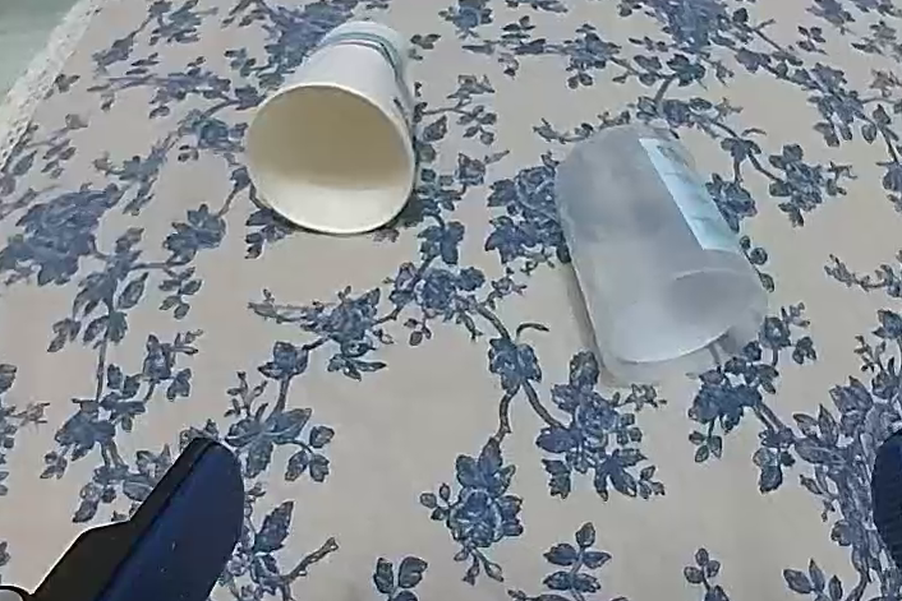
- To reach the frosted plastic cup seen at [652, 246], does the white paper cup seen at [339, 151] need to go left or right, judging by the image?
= right
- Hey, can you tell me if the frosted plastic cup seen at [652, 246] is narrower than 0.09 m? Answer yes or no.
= Yes
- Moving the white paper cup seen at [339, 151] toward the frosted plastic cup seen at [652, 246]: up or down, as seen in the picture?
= down
